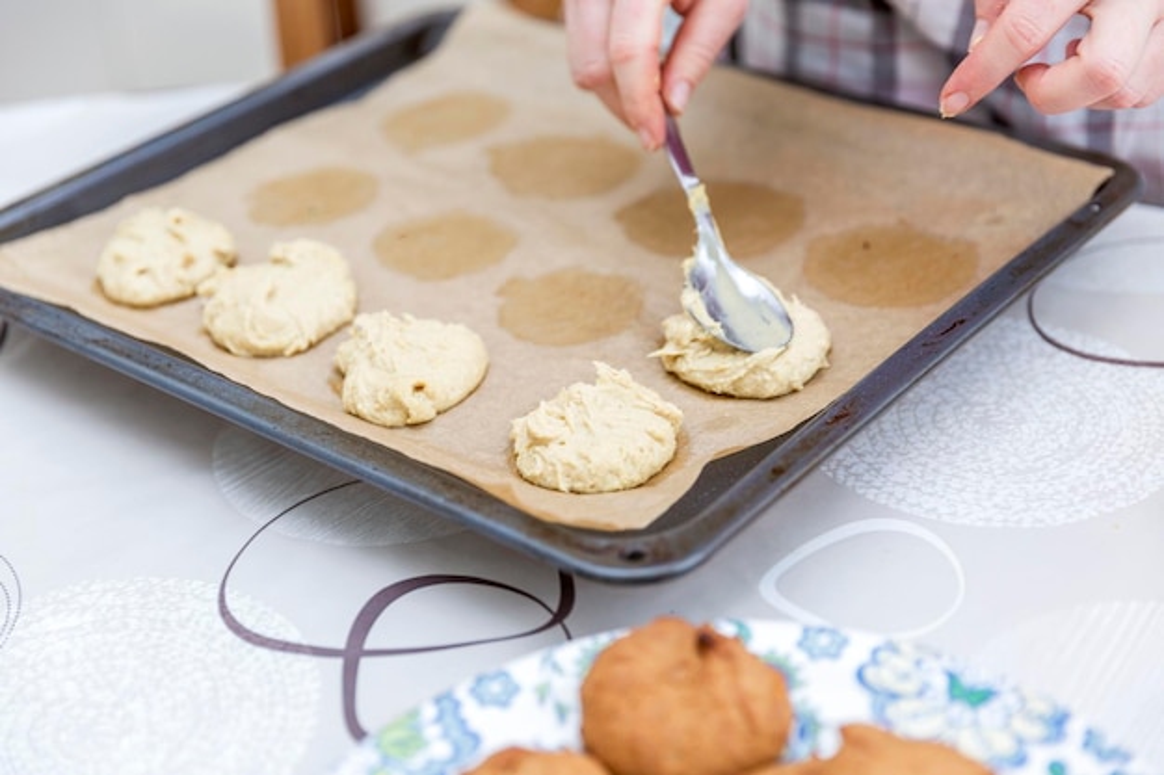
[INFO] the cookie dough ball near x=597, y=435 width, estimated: 6.5 centimeters
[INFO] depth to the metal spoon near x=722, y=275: 81.5 centimeters
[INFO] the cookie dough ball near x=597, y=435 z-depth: 73.6 centimeters
